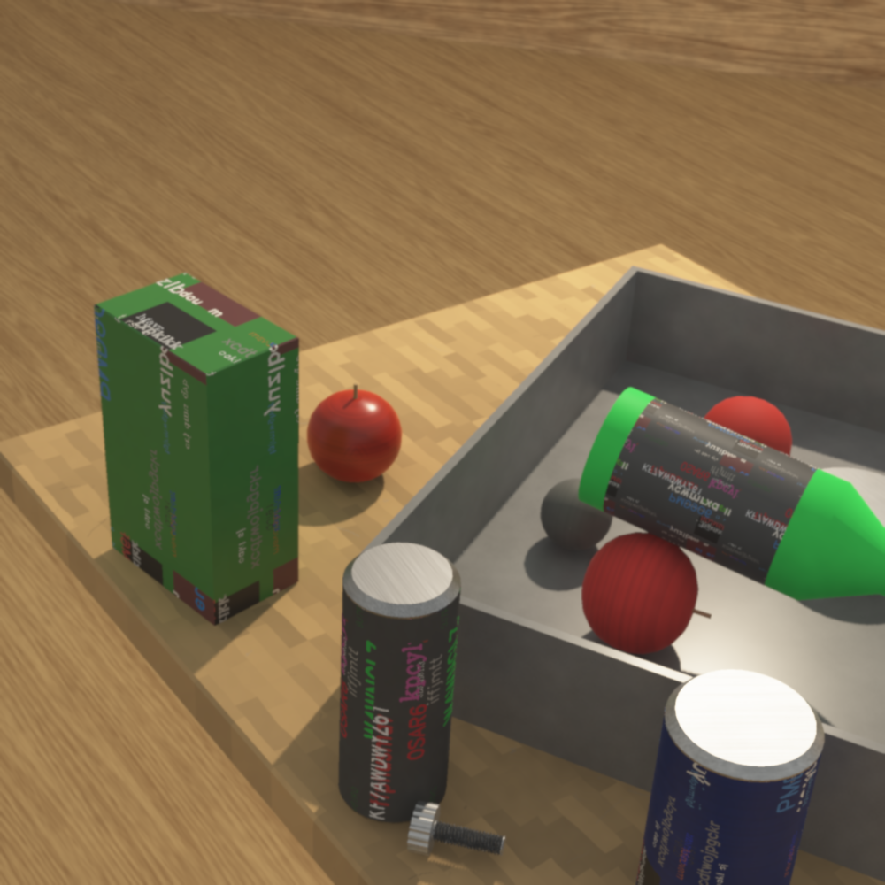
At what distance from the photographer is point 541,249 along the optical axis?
9.785ft

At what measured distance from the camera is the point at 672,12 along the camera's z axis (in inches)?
149.86

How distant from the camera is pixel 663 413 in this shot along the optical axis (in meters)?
0.846

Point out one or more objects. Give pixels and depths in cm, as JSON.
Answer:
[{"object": "bolt", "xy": [442, 832], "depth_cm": 74.5}, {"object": "box", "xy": [201, 443], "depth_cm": 82.5}]

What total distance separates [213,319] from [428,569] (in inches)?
8.30

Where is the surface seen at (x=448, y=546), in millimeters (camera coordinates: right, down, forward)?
(3, 60, 925)

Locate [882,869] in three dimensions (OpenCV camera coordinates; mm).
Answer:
(206, 200, 750)

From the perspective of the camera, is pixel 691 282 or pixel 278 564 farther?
pixel 691 282

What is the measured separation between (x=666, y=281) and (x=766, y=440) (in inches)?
6.99

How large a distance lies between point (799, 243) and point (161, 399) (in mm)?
2397

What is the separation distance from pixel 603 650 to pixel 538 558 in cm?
18.3

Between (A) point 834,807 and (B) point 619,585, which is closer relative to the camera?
(A) point 834,807

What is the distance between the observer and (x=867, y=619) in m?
0.915

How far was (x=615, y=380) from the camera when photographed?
1128mm

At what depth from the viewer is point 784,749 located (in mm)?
649

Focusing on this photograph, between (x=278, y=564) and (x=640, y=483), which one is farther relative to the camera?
(x=278, y=564)

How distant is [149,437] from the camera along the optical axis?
862 mm

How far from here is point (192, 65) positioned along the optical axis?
145.85 inches
